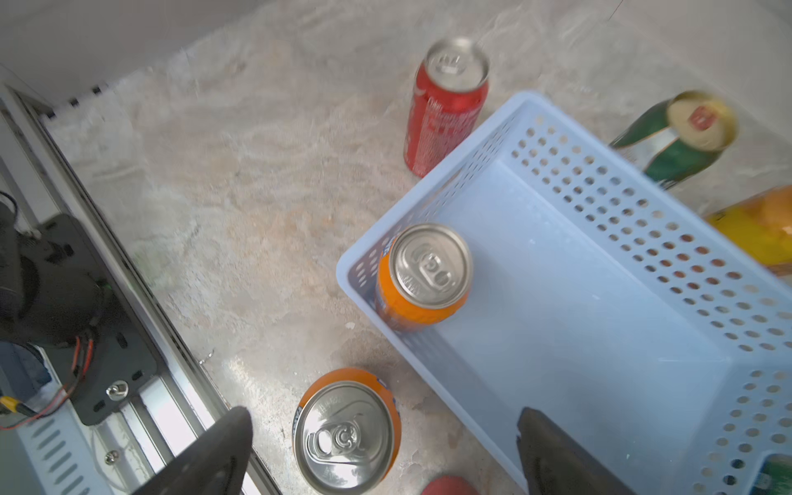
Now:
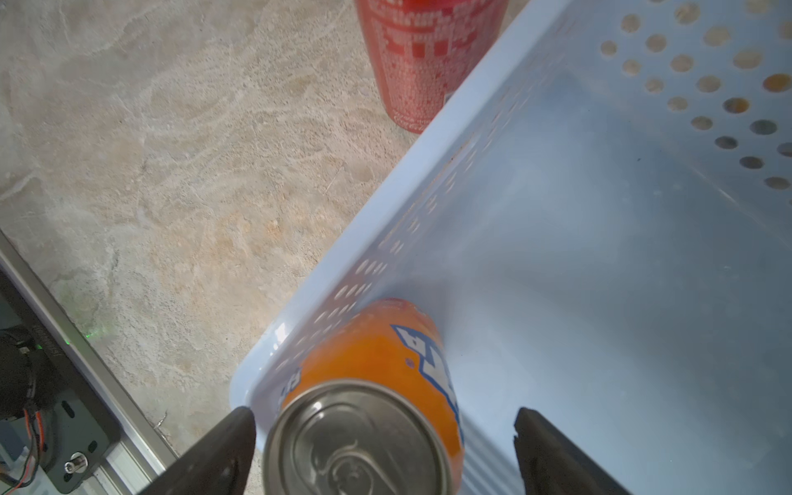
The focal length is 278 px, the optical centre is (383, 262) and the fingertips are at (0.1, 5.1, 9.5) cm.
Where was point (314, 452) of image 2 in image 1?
[411, 255]
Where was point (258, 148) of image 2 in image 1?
[323, 174]
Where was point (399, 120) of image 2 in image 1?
[415, 169]
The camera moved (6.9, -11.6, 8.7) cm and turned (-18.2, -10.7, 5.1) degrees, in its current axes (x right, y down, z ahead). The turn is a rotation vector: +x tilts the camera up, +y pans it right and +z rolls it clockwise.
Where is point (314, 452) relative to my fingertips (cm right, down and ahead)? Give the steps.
Match in image 1: (411, 255)
Lens distortion: small
Without the rotation = (411, 255) rotated by (18.2, 10.7, -5.1) degrees = (464, 155)
Parallax in y = 155 − 452 = -297 px
Pixels from centre = 155 − 262 = -107 px
Depth = (focal length × move down − pixels from centre × move ahead) / parallax = (278 × (-11.6) − (-107) × 8.7) / (-297) = (-3224.8 − (-930.9)) / (-297) = -2293.9 / (-297) = 7.7 cm
Right of the camera ≈ -1.9 cm
Down from the camera ≈ 4.9 cm
Offset = (right, down, depth) − fingertips = (-1.9, 4.9, 7.7) − (0.1, 5.1, 9.5) = (-2.0, -0.2, -1.8) cm
Between the fingers? yes
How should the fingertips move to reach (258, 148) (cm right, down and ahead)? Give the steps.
Match in image 1: (323, 174)
Lens distortion: small
Without the rotation = (323, 174) rotated by (18.2, 10.7, -5.1) degrees = (358, 71)
Parallax in x = 358 − 258 = 100 px
Pixels from centre = 358 − 383 = -25 px
Depth = (focal length × move right − pixels from centre × move ahead) / parallax = (278 × 6.9 − (-25) × 8.7) / 100 = (1918.2 − (-217.5)) / 100 = 2135.7 / 100 = 21.4 cm
Right of the camera ≈ -9.6 cm
Down from the camera ≈ -8.2 cm
Offset = (right, down, depth) − fingertips = (-9.6, -8.2, 21.4) − (0.1, 5.1, 9.5) = (-9.7, -13.3, 11.9) cm
Between the fingers? no
